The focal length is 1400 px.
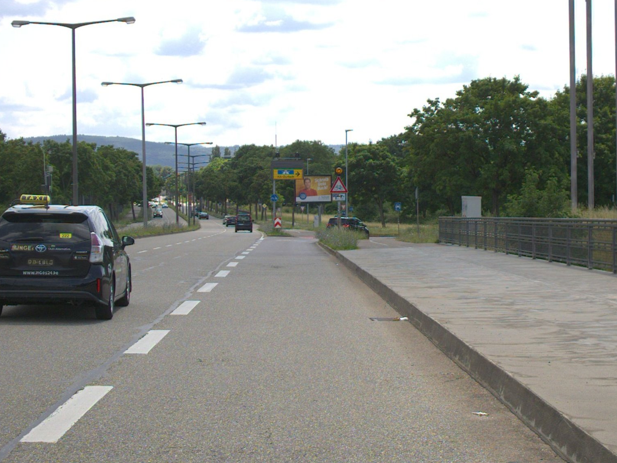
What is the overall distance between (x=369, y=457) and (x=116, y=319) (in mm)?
10311

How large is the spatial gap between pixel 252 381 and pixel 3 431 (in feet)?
10.7

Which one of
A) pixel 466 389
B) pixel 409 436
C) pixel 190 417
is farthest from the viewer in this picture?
pixel 466 389

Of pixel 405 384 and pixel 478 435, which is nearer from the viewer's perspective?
pixel 478 435

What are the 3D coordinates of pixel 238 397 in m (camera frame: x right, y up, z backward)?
(-0.55, -1.30, -11.04)

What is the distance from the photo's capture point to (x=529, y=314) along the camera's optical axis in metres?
16.8

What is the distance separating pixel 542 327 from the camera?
14963 millimetres

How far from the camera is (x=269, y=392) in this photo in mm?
11345

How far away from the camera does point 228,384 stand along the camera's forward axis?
11724 millimetres

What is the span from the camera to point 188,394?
11.2m

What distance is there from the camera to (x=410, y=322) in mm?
18412

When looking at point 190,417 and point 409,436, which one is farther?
point 190,417

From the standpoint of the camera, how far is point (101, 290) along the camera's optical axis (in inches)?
686

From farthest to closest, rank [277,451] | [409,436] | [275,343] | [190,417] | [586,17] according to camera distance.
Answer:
[586,17] → [275,343] → [190,417] → [409,436] → [277,451]

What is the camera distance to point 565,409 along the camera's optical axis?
30.3 ft

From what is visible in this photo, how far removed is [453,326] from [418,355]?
5.52 feet

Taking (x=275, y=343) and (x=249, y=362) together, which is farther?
(x=275, y=343)

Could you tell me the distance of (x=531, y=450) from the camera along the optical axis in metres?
8.81

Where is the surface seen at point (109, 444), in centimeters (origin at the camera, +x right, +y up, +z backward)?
(-125, -132, -872)

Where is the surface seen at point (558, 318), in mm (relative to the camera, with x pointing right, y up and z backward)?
(2859, -993, -16052)

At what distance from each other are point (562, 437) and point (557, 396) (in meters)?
0.69

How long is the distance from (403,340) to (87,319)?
4.56 meters

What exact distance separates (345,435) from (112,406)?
6.65 feet
